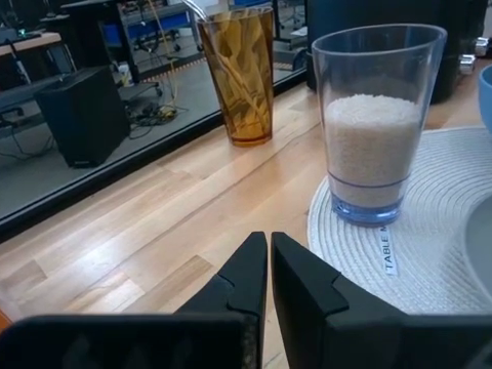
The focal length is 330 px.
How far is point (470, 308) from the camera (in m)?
0.209
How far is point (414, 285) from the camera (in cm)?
22.9
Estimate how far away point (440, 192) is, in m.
0.307
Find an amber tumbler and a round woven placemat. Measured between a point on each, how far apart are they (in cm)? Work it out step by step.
Amber tumbler: pixel (236, 31), depth ≈ 36.8 cm
Round woven placemat: pixel (465, 167), depth ≈ 33.2 cm
Offset in the image plane ≈ 27.8 cm
Depth offset = 36.8 − 33.2 = 3.6 cm
Straight-line distance = √(offset in the image plane² + depth offset²) = √(27.8² + 3.6²) = 28.0 cm
